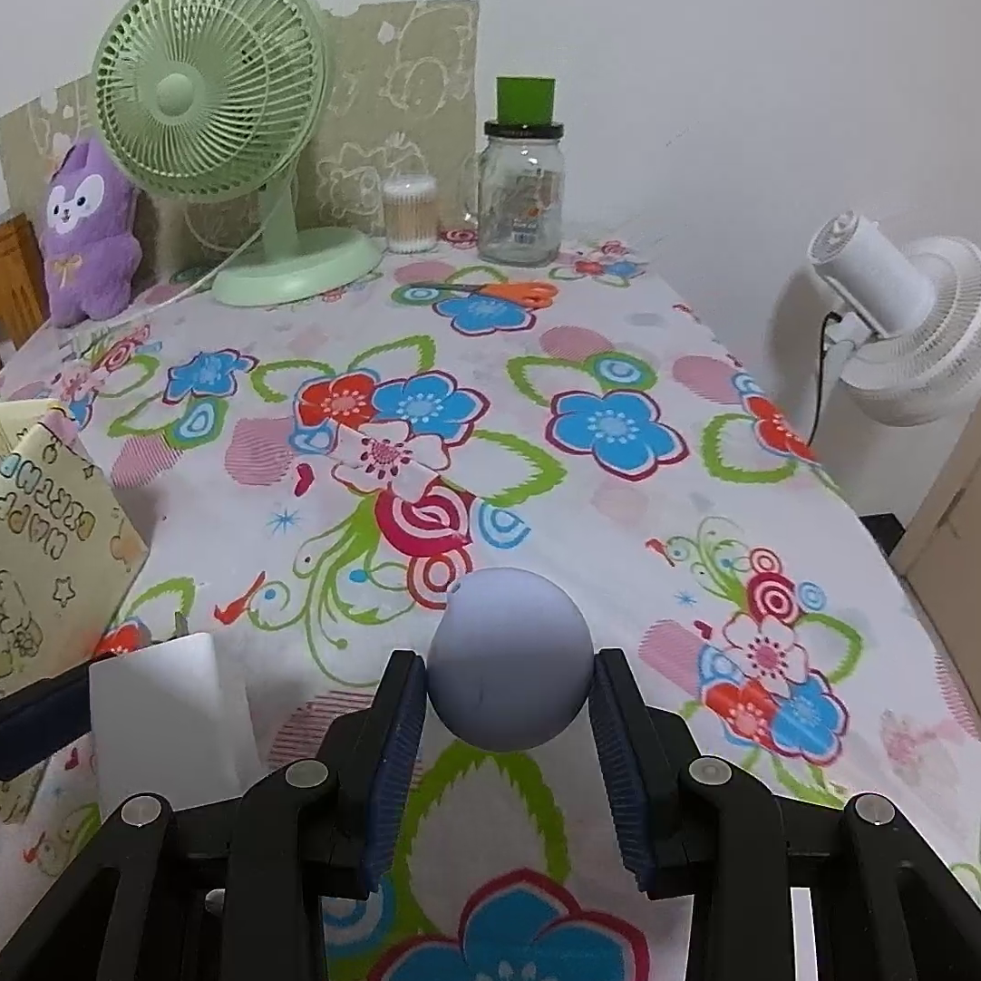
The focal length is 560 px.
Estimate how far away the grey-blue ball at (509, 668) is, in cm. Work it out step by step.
Real size ~ 4.0 cm
Edge pixels: (481, 747), (542, 577)
Apparent size = sqrt((542 - 481)**2 + (747 - 577)**2) = 181 px
Depth = focal length * real size / apparent size = 560 * 4.0 / 181 = 12.4 cm
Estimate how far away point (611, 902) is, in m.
0.147
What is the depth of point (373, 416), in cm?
31.6
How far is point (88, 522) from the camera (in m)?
0.190
